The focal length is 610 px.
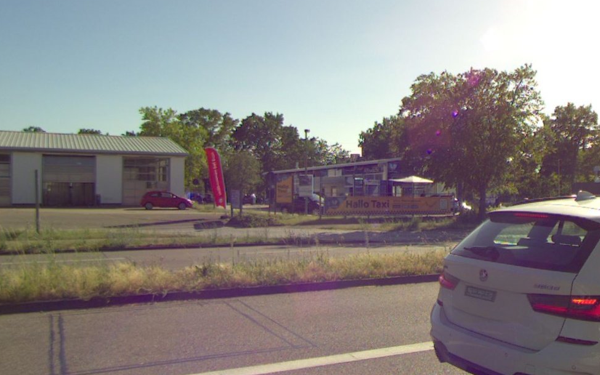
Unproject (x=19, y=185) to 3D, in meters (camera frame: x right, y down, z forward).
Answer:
(-22.08, -0.18, 53.13)

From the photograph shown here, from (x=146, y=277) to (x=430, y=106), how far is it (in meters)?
23.5

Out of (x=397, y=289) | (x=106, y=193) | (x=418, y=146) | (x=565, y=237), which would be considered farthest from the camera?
(x=106, y=193)

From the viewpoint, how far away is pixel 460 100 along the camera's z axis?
31051 mm

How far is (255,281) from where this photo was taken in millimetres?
8932

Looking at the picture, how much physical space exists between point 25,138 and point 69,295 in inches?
2044

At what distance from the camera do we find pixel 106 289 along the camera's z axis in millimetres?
8307

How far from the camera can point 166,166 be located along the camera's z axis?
57.3 m

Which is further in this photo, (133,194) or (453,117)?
(133,194)

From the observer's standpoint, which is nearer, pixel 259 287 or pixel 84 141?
pixel 259 287

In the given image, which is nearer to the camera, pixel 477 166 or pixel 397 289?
pixel 397 289

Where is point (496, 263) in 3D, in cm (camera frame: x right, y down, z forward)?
(120, 45, 356)

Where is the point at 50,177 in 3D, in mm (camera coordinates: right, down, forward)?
(-20170, -825, 54171)

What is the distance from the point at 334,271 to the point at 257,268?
1.20m

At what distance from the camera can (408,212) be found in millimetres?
35251

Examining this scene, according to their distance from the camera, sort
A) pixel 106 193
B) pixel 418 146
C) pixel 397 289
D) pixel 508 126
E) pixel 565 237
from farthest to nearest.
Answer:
pixel 106 193 > pixel 508 126 > pixel 418 146 > pixel 397 289 > pixel 565 237

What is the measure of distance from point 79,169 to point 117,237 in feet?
120

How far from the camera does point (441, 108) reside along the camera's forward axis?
29.8m

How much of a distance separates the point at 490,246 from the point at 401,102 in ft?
93.6

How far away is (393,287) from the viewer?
8562 millimetres

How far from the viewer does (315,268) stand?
956 centimetres

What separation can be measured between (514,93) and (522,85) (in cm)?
81

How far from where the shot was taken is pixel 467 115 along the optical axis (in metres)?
30.6
